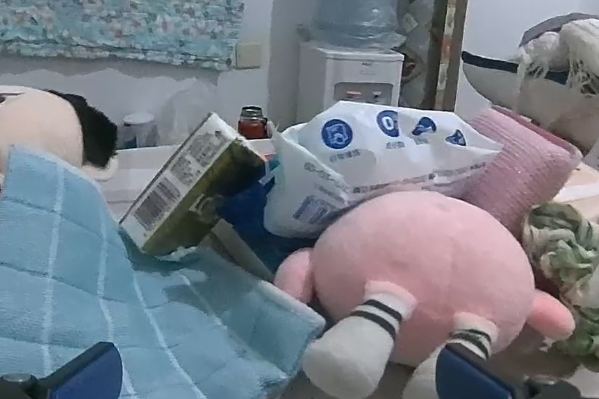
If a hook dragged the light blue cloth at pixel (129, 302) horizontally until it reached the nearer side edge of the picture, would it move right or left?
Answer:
Left
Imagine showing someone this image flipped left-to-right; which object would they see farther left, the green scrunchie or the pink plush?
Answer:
The green scrunchie
